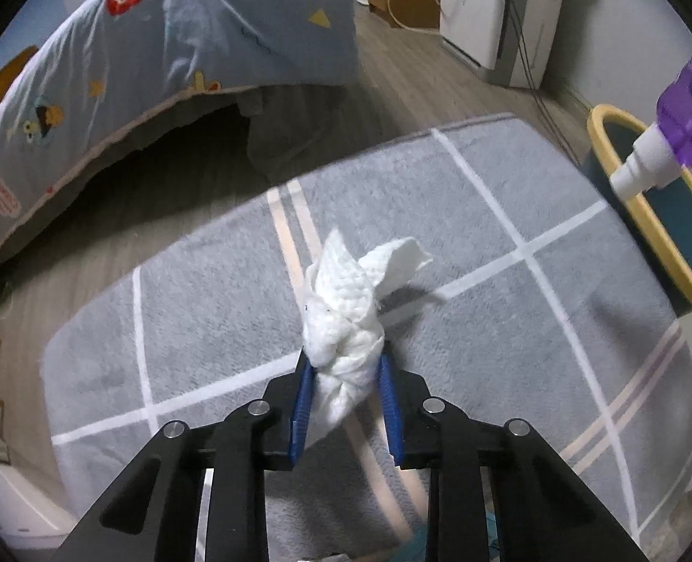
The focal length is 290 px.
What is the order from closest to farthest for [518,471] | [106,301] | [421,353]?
[518,471], [421,353], [106,301]

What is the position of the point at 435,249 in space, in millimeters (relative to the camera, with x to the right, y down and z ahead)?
(50, -18, 154)

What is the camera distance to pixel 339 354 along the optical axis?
10.7 centimetres

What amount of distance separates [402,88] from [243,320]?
73.4 cm

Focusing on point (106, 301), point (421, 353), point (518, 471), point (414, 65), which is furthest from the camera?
point (414, 65)

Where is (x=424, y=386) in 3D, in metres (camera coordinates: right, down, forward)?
(0.027, 0.036, 0.090)

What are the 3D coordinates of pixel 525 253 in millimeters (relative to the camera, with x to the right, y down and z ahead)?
(108, -16, 147)

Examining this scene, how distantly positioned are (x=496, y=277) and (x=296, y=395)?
0.400 feet

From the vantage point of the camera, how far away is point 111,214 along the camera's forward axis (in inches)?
21.32

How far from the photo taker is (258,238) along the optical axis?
168 mm

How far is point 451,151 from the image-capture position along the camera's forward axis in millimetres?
183

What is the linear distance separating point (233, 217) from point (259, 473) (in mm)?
158

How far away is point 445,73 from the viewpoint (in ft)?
2.150

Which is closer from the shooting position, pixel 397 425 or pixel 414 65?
pixel 397 425

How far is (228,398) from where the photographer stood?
13.2 cm

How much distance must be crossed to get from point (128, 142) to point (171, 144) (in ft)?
0.831

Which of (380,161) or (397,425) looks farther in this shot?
(380,161)

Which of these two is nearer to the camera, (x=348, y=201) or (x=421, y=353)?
(x=421, y=353)

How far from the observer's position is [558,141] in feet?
1.668

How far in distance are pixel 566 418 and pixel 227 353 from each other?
0.619 ft

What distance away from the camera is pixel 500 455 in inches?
2.38

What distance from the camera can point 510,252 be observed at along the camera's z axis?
0.148 m
